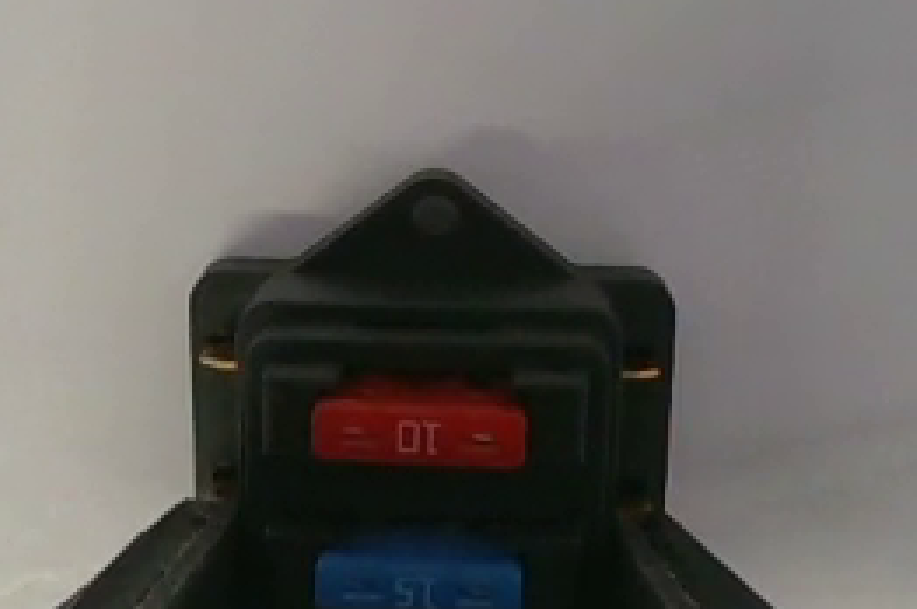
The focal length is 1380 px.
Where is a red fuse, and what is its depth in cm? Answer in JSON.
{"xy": [390, 421], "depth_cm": 12.7}
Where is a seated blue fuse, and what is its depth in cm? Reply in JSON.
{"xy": [453, 579], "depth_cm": 12.9}
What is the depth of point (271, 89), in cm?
15.0
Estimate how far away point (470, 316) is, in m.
0.13
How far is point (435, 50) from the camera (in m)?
0.15
